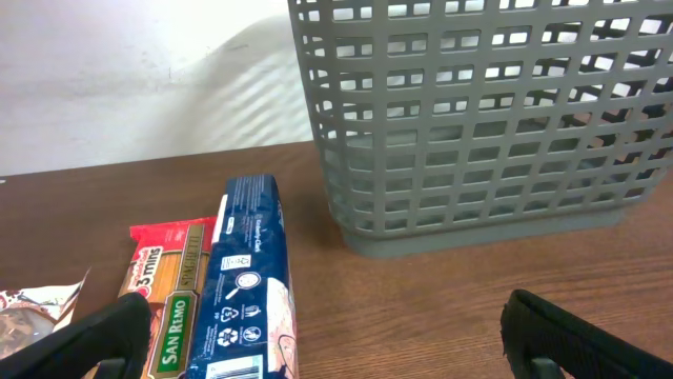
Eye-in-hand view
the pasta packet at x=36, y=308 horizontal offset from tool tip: Left 0.261 m.
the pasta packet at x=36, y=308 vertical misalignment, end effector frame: Down 0.149 m.
